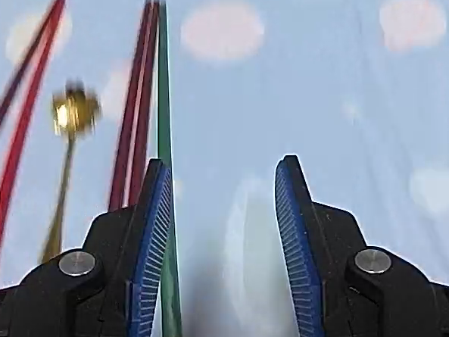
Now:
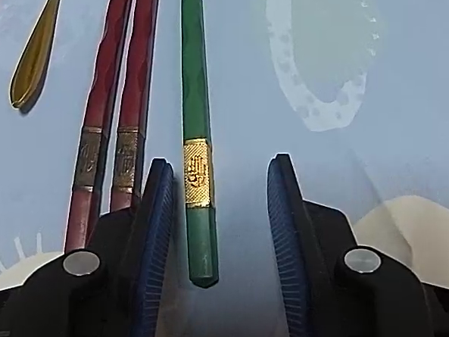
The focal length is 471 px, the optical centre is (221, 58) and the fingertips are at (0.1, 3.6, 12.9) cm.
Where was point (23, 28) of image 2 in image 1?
[34, 243]
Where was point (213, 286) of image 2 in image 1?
out of view
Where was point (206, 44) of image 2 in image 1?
[178, 271]
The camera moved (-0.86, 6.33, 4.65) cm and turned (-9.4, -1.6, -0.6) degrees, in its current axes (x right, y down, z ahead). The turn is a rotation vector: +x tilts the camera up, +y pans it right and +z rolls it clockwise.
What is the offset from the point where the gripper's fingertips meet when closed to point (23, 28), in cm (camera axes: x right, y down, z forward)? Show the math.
Same point in image 1: (34, 243)
Lens distortion: too large to triangulate
Depth by eye ≈ 16.6 cm
Right of the camera ≈ -7.5 cm
Down from the camera ≈ -1.1 cm
Offset = (right, down, depth) − fingertips = (-7.5, -1.1, 16.6) − (0.1, 3.6, 12.9) = (-7.6, -4.7, 3.7) cm
Between the fingers? no
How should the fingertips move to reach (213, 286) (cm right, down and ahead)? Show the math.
Same point in image 1: out of view, so can't triangulate
Depth by eye ≈ 11.1 cm
Right of the camera ≈ -0.2 cm
Down from the camera ≈ 5.9 cm
Offset = (right, down, depth) − fingertips = (-0.2, 5.9, 11.1) − (0.1, 3.6, 12.9) = (-0.3, 2.3, -1.8) cm
Between the fingers? maybe
